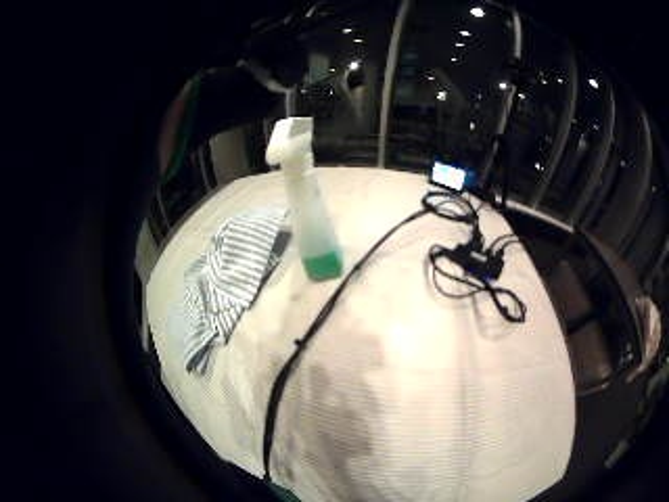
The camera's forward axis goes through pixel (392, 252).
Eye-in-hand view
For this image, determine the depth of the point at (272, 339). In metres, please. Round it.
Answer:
0.16
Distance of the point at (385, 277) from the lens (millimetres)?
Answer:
258
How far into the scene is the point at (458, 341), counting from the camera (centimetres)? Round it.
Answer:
19
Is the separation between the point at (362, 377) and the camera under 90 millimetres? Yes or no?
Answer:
no
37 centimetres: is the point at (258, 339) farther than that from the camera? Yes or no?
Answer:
no
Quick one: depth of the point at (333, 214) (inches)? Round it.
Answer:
15
